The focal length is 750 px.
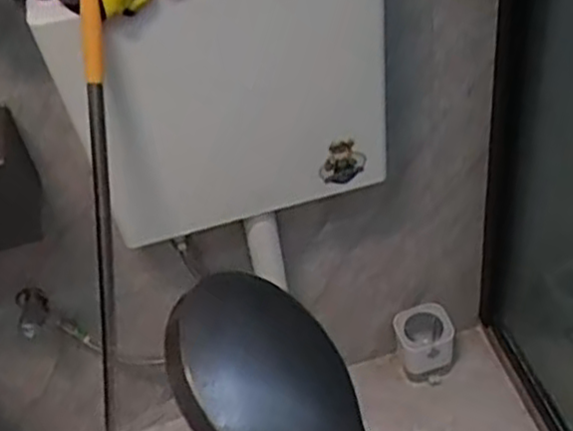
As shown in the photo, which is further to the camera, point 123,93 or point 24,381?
point 24,381

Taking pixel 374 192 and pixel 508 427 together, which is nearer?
pixel 374 192

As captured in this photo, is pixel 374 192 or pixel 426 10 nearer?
pixel 426 10

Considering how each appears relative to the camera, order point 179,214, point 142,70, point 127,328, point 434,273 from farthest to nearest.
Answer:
point 434,273
point 127,328
point 179,214
point 142,70

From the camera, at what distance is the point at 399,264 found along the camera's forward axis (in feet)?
4.540

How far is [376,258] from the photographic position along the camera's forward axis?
1.355 m

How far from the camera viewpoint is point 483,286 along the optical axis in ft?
4.829

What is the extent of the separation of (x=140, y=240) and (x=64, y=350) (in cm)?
33.3

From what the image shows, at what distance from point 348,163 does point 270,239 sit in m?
0.195

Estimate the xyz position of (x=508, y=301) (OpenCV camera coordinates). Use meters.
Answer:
(0.446, 0.173, 1.481)

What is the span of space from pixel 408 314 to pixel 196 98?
67.4cm

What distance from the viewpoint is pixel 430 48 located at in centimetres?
103.9

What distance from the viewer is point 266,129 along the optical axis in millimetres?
1017

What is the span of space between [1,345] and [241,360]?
97.1 centimetres

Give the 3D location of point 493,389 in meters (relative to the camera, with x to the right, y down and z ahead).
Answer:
(0.421, 0.353, 1.496)

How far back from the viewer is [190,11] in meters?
0.862

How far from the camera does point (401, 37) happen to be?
1.001 metres

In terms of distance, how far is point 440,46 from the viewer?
1.038 m

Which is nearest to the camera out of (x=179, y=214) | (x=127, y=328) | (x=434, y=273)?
(x=179, y=214)

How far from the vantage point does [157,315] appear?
1227 mm

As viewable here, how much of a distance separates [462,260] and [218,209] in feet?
1.780

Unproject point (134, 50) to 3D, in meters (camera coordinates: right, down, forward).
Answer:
(-0.175, -0.190, 0.877)

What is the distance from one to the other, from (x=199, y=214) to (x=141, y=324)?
242 mm
